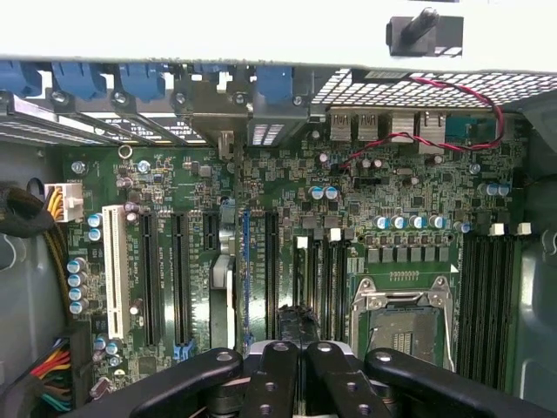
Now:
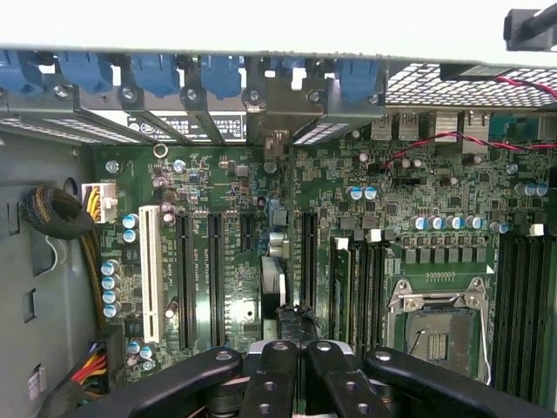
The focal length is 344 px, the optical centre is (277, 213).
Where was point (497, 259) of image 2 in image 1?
[461, 258]
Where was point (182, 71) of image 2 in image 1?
[110, 76]
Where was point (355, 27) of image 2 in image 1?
[239, 34]
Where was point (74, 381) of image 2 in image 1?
[33, 376]
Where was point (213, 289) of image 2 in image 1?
[178, 287]
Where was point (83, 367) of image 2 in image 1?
[45, 362]
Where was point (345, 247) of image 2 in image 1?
[304, 246]
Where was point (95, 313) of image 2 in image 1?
[63, 310]
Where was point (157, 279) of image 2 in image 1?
[121, 277]
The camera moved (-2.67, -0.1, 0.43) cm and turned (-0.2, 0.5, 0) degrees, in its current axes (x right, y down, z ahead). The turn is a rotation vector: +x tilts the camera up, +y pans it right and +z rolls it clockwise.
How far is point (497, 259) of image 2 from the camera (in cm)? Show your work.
Same point in image 1: (461, 258)
Lens distortion: small
Without the rotation = (461, 258) rotated by (0.2, -0.5, 0) degrees = (457, 257)
Disparity in x = 457 - 497 = -40 px
Pixels from centre = 457 - 277 = 180 px
Depth = (focal length * move right - pixels from centre * move ahead) / disparity = (344 * (-2.67) - 180 * 0.43) / (-40) = (-918.48 - 77.4) / (-40) = -995.88 / (-40) = 24.9 cm
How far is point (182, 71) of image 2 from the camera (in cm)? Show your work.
Same point in image 1: (110, 76)
Lens distortion: small
Without the rotation = (110, 76) rotated by (0.2, -0.5, 0) degrees = (106, 74)
Disparity in x = 106 - 182 = -76 px
Pixels from centre = 106 - 277 = -171 px
Depth = (focal length * move right - pixels from centre * move ahead) / disparity = (344 * (-2.67) - (-171) * 0.43) / (-76) = (-918.48 - (-73.53)) / (-76) = -844.95 / (-76) = 11.1 cm
